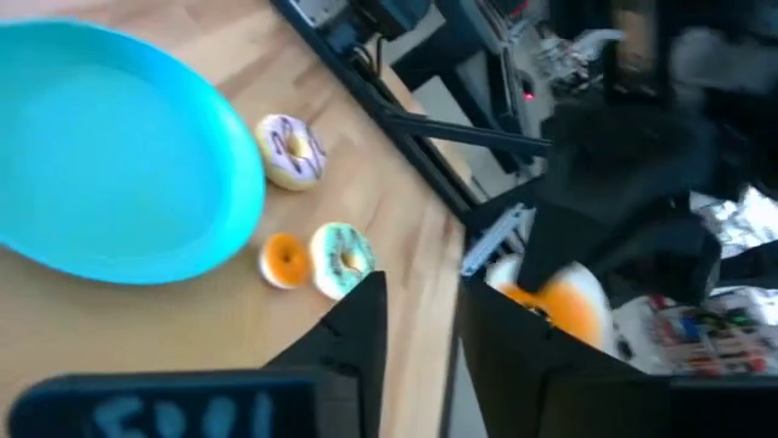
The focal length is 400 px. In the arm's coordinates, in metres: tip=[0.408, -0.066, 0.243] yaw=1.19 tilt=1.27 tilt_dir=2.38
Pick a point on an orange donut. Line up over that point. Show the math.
Orange donut: pixel (282, 258)
Where the gripper would land: (97, 435)
Gap right in the picture: about 0.071 m
Gap up in the picture: about 0.151 m
Picture right, in the arm's axes = (cos(yaw), sin(yaw)) = (cos(1.19), sin(1.19)) = (0.372, 0.928)
Picture up, in the arm's axes = (-sin(yaw), cos(yaw)) = (-0.928, 0.372)
Move = gap right * picture right + gap up * picture up = 0.071 * (0.372, 0.928) + 0.151 * (-0.928, 0.372) = (-0.114, 0.122) m
Target = tip + move = (0.408, -0.066) + (-0.114, 0.122) = (0.294, 0.056) m
Length of the move = sqrt((-0.114)^2 + 0.122^2) = 0.167 m
Already lined up (within 0.02 m)? 0.167 >= 0.02, so no
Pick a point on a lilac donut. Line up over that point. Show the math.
Lilac donut: pixel (293, 151)
Where the gripper would land: (97, 435)
Gap right in the picture: about 0.043 m
Gap up in the picture: about 0.261 m
Picture right, in the arm's axes = (cos(yaw), sin(yaw)) = (cos(1.19), sin(1.19)) = (0.372, 0.928)
Picture up, in the arm's axes = (-sin(yaw), cos(yaw)) = (-0.928, 0.372)
Move = gap right * picture right + gap up * picture up = 0.043 * (0.372, 0.928) + 0.261 * (-0.928, 0.372) = (-0.226, 0.137) m
Target = tip + move = (0.408, -0.066) + (-0.226, 0.137) = (0.182, 0.071) m
Length of the move = sqrt((-0.226)^2 + 0.137^2) = 0.264 m
Already lined up (within 0.02 m)? 0.264 >= 0.02, so no
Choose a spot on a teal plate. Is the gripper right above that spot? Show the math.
Teal plate: pixel (111, 159)
Where the gripper would land: (97, 435)
Gap right in the picture: about -0.075 m, ignoring height (the point only appears right of the landing spot because of the viewpoint)
Gap up in the picture: about 0.165 m
Picture right, in the arm's axes = (cos(yaw), sin(yaw)) = (cos(1.19), sin(1.19)) = (0.372, 0.928)
Picture up, in the arm's axes = (-sin(yaw), cos(yaw)) = (-0.928, 0.372)
Move = gap right * picture right + gap up * picture up = -0.075 * (0.372, 0.928) + 0.165 * (-0.928, 0.372) = (-0.181, -0.008) m
Target = tip + move = (0.408, -0.066) + (-0.181, -0.008) = (0.227, -0.074) m
Length of the move = sqrt((-0.181)^2 + (-0.008)^2) = 0.181 m
Lined up (within 0.02 m)? 0.181 >= 0.02, so no
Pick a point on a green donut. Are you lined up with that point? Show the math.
Green donut: pixel (342, 258)
Where the gripper would land: (97, 435)
Gap right in the picture: about 0.126 m
Gap up in the picture: about 0.177 m
Picture right, in the arm's axes = (cos(yaw), sin(yaw)) = (cos(1.19), sin(1.19)) = (0.372, 0.928)
Picture up, in the arm's axes = (-sin(yaw), cos(yaw)) = (-0.928, 0.372)
Move = gap right * picture right + gap up * picture up = 0.126 * (0.372, 0.928) + 0.177 * (-0.928, 0.372) = (-0.117, 0.183) m
Target = tip + move = (0.408, -0.066) + (-0.117, 0.183) = (0.291, 0.117) m
Length of the move = sqrt((-0.117)^2 + 0.183^2) = 0.217 m
Lined up (within 0.02 m)? 0.217 >= 0.02, so no
